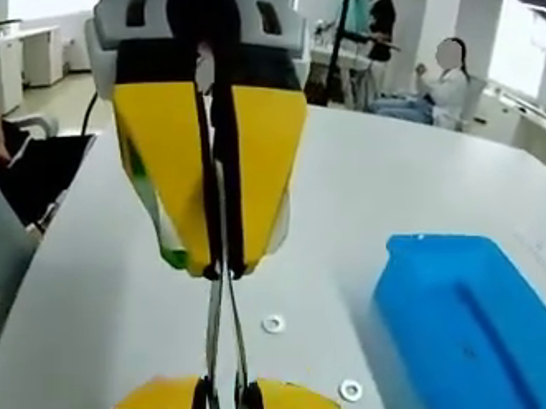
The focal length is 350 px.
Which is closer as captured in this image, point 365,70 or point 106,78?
point 106,78

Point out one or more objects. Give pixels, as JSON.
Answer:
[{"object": "thin metal tweezers", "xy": [213, 330]}]

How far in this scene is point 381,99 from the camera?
230.8 cm

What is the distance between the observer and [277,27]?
109 mm

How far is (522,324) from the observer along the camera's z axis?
21.7 cm

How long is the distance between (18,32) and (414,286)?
4.678m

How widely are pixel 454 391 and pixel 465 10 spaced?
447.9 cm

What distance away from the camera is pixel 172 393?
8.5 cm

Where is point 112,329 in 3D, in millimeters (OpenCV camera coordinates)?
(-100, 78, 193)

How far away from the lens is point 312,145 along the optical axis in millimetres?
522

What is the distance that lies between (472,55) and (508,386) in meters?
4.527

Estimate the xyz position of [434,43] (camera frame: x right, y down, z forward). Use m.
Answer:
(2.037, -1.980, 3.657)

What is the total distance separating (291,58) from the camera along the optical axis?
4.09 inches

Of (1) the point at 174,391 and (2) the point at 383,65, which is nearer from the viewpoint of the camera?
(1) the point at 174,391

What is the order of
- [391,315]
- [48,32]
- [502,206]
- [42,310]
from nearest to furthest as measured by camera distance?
[42,310] < [391,315] < [502,206] < [48,32]

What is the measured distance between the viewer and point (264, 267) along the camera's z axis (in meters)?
0.271

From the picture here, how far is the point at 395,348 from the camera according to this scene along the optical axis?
0.220 metres

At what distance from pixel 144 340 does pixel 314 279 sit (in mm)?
138
